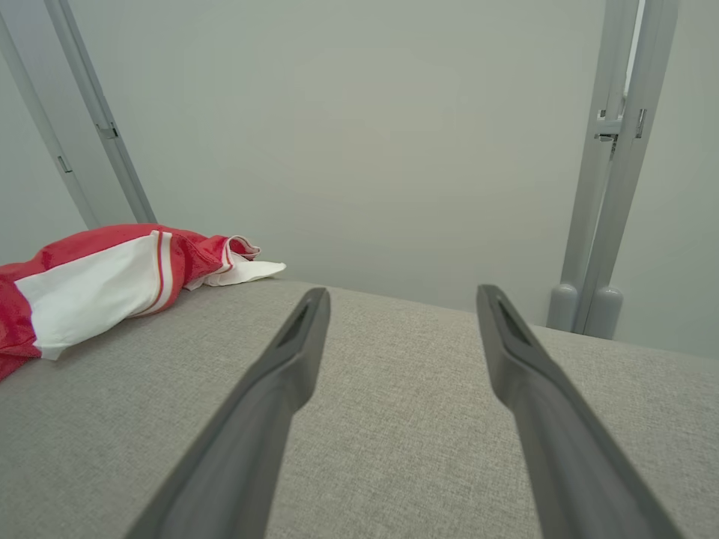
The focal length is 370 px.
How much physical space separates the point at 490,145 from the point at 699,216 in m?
0.293

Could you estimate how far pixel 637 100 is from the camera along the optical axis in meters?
0.417

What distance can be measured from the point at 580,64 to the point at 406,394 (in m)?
0.447

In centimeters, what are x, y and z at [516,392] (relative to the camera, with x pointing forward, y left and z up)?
(7.7, -3.4, -2.7)

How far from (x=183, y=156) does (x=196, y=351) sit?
2.053ft

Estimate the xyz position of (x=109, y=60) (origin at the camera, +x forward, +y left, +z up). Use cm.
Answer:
(77.3, 51.6, 43.3)

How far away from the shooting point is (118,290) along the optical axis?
0.361 metres

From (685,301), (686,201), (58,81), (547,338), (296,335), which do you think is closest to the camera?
(296,335)

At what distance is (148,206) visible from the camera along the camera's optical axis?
3.154 feet

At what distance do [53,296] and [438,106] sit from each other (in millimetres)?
503

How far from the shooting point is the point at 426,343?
12.12 inches

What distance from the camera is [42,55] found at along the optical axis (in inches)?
29.11

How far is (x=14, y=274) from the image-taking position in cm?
36.3

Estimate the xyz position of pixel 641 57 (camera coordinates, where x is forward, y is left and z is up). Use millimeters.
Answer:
(395, -331, 251)

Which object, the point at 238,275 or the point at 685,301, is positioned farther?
the point at 685,301

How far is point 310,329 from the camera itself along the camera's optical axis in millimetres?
89

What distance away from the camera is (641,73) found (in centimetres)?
40.3

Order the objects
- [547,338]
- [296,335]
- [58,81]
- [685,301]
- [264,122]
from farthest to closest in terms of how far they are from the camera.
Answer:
[58,81] → [264,122] → [685,301] → [547,338] → [296,335]

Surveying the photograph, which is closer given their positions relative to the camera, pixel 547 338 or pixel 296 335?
pixel 296 335

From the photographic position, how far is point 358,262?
74.1 cm

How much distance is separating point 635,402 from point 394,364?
0.556 feet

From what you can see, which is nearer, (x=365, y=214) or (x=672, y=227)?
(x=672, y=227)

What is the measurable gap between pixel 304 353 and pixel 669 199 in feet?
1.874
